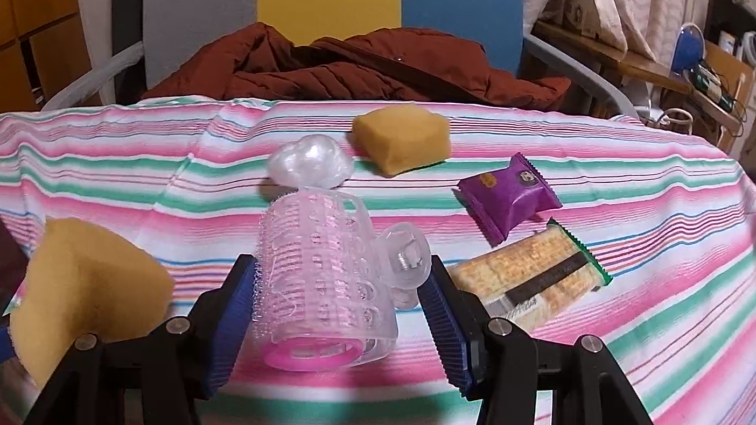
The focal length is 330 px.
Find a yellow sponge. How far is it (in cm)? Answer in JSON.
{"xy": [403, 137], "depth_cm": 23.0}
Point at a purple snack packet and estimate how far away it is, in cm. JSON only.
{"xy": [502, 198], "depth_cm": 18.9}
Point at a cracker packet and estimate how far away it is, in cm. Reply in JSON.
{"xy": [526, 281], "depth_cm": 14.2}
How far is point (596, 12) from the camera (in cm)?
71.1
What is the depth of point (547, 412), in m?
0.097
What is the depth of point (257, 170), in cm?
24.9
